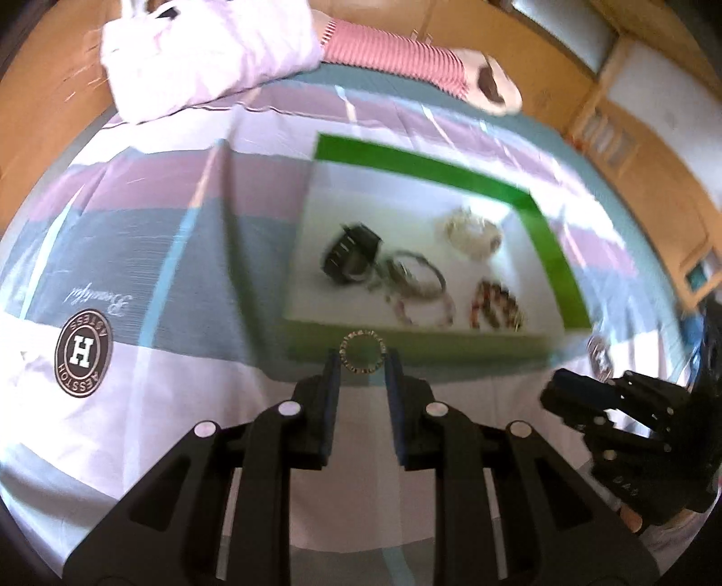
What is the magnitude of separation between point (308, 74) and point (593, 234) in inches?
32.04

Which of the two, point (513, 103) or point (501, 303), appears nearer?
point (501, 303)

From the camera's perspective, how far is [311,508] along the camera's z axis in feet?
0.46

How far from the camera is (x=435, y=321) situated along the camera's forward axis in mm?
245

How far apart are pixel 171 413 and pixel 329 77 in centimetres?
76.1

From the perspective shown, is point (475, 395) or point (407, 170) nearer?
point (475, 395)

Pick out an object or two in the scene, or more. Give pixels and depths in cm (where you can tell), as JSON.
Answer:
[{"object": "green box", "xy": [537, 235], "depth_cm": 28.7}, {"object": "black cuff", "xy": [350, 259]}, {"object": "small beaded ring-shaped bracelet", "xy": [363, 352]}, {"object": "thin bangles", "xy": [418, 282]}, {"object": "pale bracelet", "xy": [472, 232]}]

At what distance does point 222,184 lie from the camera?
261 mm

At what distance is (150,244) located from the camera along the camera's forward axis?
0.21 m

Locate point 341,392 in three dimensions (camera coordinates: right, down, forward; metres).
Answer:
(-0.014, 0.077, 0.193)

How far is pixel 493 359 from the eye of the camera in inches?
8.76

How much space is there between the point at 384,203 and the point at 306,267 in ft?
0.43

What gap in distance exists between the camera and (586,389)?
13.6 cm

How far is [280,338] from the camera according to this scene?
0.20 metres

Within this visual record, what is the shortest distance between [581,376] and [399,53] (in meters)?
0.99

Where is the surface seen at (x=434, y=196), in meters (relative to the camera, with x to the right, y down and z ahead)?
(0.089, -0.109, 0.313)

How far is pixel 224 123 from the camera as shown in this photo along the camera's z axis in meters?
0.34
